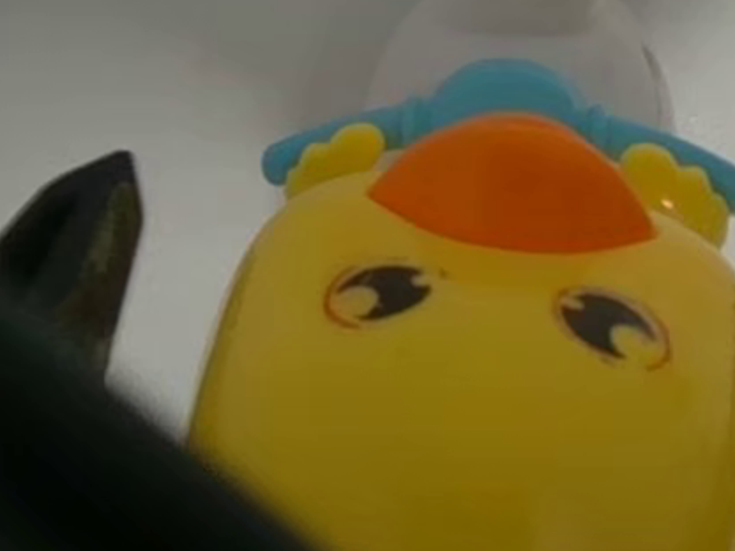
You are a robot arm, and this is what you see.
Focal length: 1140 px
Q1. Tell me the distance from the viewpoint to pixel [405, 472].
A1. 74 mm.

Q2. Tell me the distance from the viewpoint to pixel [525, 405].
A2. 75 mm.

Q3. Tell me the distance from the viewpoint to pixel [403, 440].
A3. 75 mm.

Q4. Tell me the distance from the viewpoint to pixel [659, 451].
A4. 75 mm.

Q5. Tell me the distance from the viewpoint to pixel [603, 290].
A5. 82 mm.

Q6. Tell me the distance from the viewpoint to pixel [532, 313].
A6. 80 mm.

